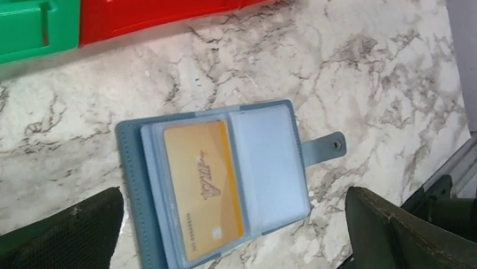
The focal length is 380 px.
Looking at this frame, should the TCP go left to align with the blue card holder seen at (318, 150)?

no

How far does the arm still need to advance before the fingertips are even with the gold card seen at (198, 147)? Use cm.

8.5cm

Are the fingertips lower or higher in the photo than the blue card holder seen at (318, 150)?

lower

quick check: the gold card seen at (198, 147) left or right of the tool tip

left

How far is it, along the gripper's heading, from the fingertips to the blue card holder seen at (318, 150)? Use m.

0.134m

